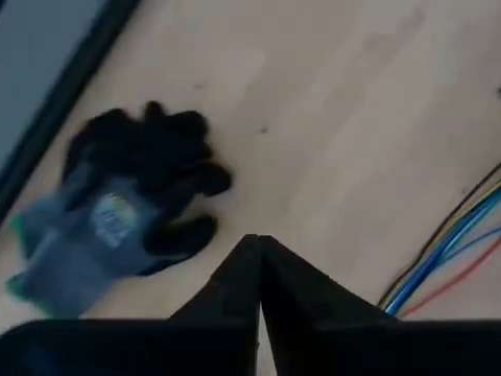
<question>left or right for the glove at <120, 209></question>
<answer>left</answer>
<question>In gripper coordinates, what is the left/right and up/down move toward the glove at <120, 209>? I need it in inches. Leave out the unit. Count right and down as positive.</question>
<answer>-4.3, 2.5</answer>
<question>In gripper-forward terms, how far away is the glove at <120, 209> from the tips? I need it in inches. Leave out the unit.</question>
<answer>7.1</answer>
